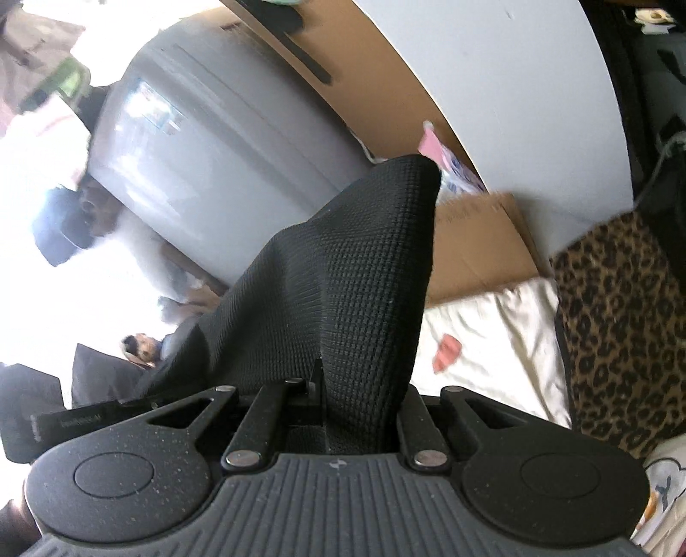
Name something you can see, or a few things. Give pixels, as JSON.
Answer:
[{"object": "leopard-print cloth", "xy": [622, 321]}]

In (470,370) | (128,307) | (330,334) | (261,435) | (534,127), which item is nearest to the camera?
(261,435)

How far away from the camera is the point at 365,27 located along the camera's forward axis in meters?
0.446

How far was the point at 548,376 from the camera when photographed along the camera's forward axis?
380 millimetres

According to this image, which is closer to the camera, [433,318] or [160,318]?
[433,318]

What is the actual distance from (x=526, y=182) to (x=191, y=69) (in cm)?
61.1

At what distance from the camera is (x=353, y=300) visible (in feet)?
0.314

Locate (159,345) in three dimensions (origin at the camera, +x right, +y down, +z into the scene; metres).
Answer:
(-0.579, 0.179, 0.898)

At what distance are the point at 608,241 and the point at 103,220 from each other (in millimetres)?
1127

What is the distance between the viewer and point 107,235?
0.731 meters

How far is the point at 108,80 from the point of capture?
414 millimetres

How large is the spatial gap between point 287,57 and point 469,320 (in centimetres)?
64.5

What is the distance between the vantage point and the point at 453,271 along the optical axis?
509 mm

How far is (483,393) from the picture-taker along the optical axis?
0.448 metres

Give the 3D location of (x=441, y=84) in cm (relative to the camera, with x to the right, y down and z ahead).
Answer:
(11.8, -23.9, 30.4)

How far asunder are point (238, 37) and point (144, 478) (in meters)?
0.796

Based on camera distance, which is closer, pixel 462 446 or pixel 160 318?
pixel 462 446

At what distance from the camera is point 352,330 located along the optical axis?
9.3 centimetres
